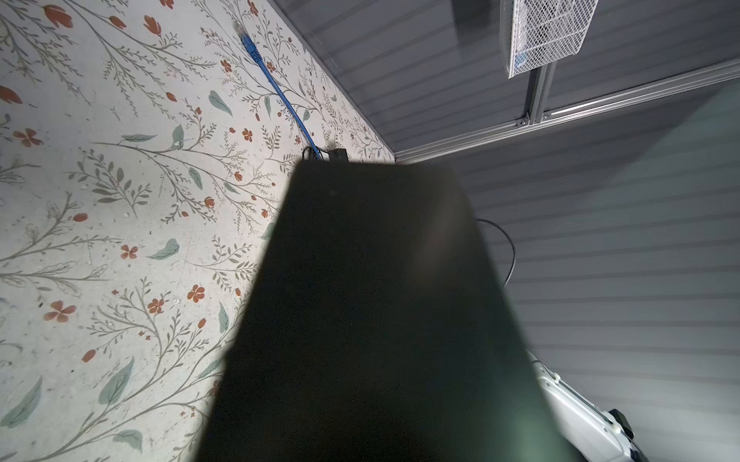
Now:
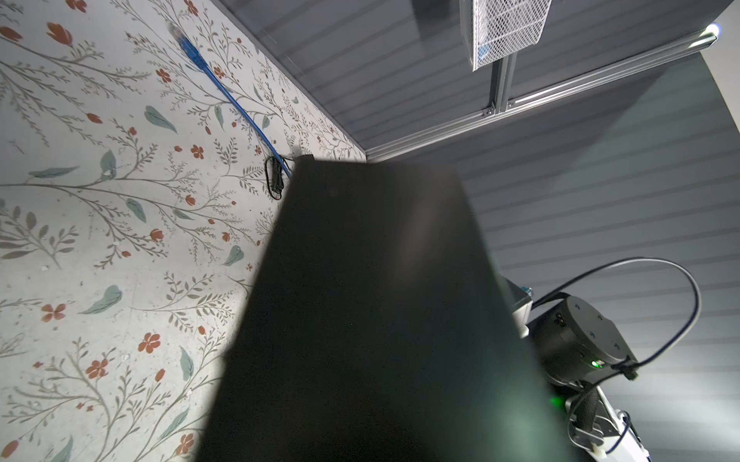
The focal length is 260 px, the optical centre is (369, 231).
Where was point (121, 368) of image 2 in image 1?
[173, 310]
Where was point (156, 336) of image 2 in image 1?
[202, 289]
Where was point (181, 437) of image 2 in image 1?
[214, 381]
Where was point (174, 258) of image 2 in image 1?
[221, 224]
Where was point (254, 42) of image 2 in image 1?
[302, 42]
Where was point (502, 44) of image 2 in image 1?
[540, 53]
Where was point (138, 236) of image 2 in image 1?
[195, 201]
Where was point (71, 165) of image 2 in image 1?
[152, 133]
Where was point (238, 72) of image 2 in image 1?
[286, 68]
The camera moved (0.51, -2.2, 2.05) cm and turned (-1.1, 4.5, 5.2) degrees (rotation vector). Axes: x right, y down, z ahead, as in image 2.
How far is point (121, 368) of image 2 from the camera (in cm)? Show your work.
Same point in image 1: (173, 310)
Lens distortion: small, but non-square pixels can throw off triangulation
Estimated depth: about 21.2 cm
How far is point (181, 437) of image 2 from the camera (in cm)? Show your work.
Same point in image 1: (214, 381)
Lens distortion: small, but non-square pixels can throw off triangulation
Estimated depth: about 24.1 cm
